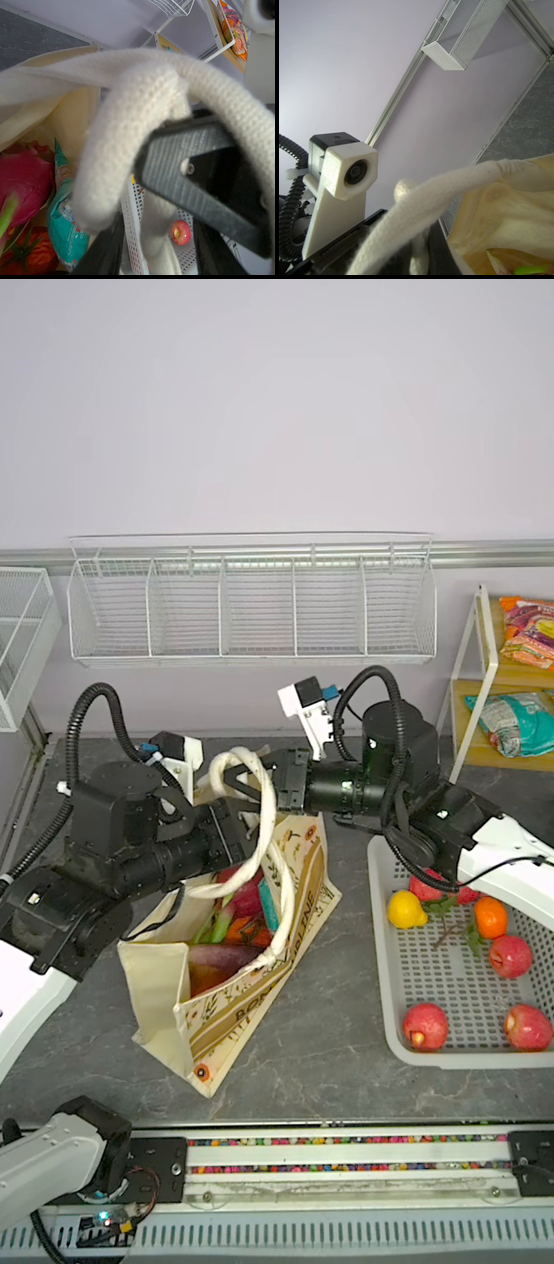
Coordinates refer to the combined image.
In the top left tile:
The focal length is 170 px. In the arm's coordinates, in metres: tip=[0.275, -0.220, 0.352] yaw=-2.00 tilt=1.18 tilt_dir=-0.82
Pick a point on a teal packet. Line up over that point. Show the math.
Teal packet: at (65, 220)
Spot straight below the gripper: (154, 223)
Gap right in the picture ≈ 0.004 m
Gap up in the picture ≈ 0.012 m
Picture right, in the arm's axes = (cos(yaw), sin(yaw)) = (cos(-2.00), sin(-2.00)) = (-0.416, -0.909)
Picture up, in the arm's axes = (-sin(yaw), cos(yaw)) = (0.909, -0.416)
Move = gap right × picture right + gap up × picture up = 0.004 × (-0.416, -0.909) + 0.012 × (0.909, -0.416) = (0.009, -0.009) m
Target = tip + move = (0.275, -0.220) + (0.009, -0.009) = (0.284, -0.229) m
Length of the move = √(0.009² + (-0.009)²) = 0.013 m
Already lined up (within 0.02 m)? 0.013 < 0.02, so yes
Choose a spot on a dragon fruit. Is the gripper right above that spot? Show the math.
Dragon fruit: at (11, 180)
Spot straight below the gripper: (154, 223)
Gap right in the picture ≈ -0.058 m
Gap up in the picture ≈ 0.050 m
Picture right, in the arm's axes = (cos(yaw), sin(yaw)) = (cos(-2.00), sin(-2.00)) = (-0.416, -0.909)
Picture up, in the arm's axes = (-sin(yaw), cos(yaw)) = (0.909, -0.416)
Move = gap right × picture right + gap up × picture up = -0.058 × (-0.416, -0.909) + 0.050 × (0.909, -0.416) = (0.070, 0.032) m
Target = tip + move = (0.275, -0.220) + (0.070, 0.032) = (0.345, -0.188) m
Length of the move = √(0.070² + 0.032²) = 0.077 m
Lined up (within 0.02 m)? 0.077 ≥ 0.02, so no
